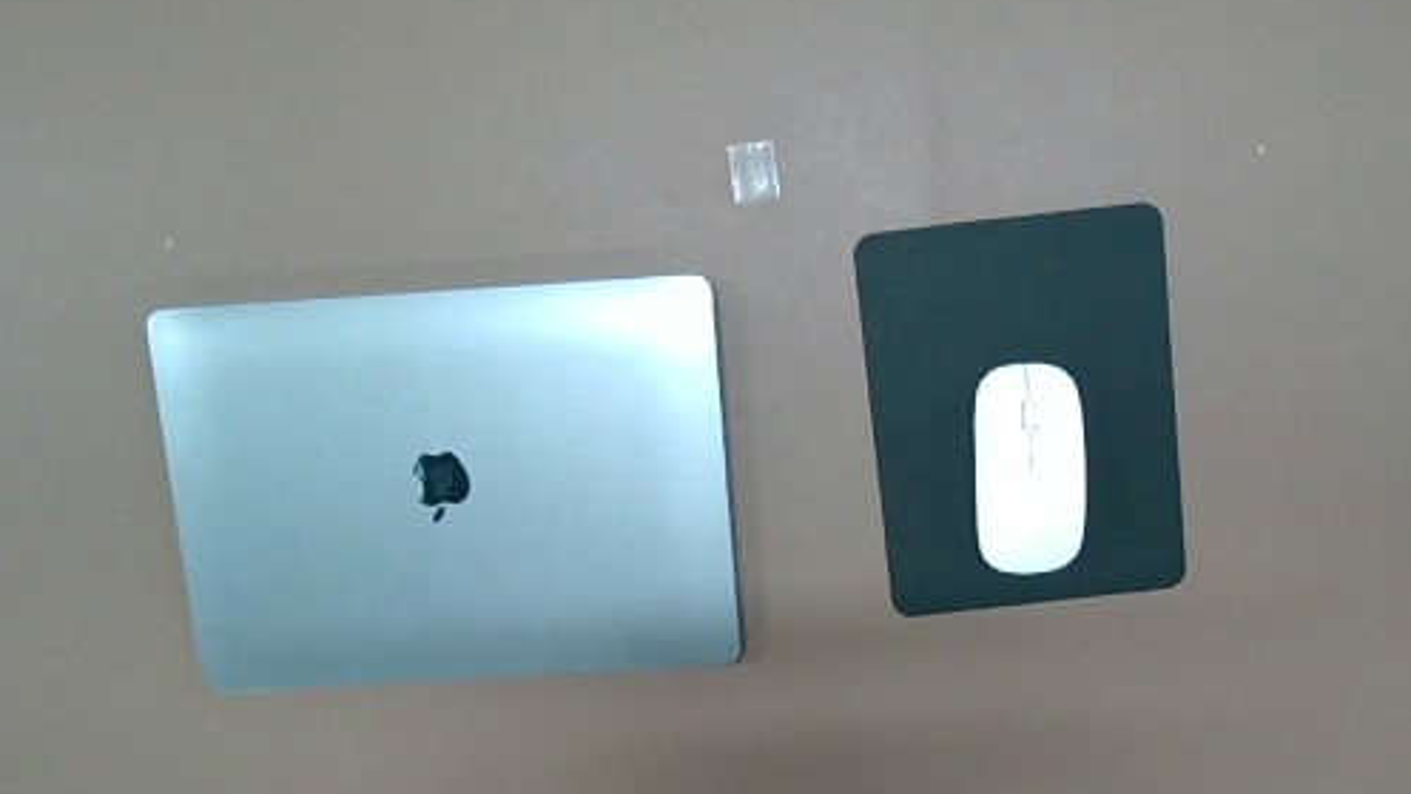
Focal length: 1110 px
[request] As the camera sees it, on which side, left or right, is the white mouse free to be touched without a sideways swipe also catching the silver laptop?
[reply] right
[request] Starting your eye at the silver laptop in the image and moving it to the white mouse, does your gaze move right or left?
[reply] right
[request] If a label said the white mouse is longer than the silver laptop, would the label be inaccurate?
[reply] yes
